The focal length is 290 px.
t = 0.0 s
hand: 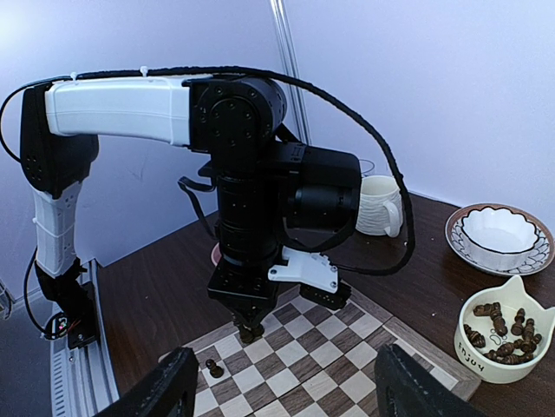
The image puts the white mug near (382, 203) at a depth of 19.8 inches.
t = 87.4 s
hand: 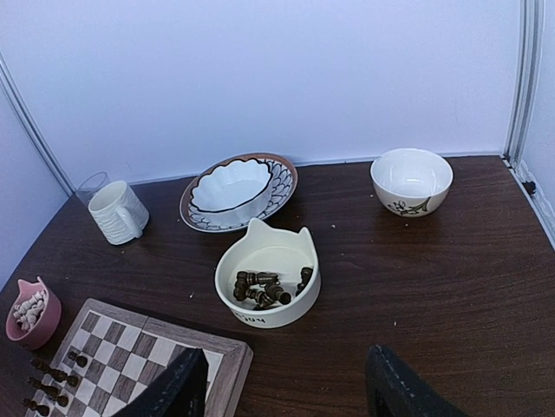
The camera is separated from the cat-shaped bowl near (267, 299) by 12.8 inches.
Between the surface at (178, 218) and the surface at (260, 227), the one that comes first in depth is the surface at (260, 227).
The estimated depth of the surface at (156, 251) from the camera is 18.5 inches.
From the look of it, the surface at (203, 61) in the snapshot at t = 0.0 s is 27.5 inches from the camera.
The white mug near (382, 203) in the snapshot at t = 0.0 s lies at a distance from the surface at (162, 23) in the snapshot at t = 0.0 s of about 26.2 inches.
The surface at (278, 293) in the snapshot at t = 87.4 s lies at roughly 12.2 inches from the camera.
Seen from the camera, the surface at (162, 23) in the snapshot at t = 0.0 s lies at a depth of 23.6 inches.
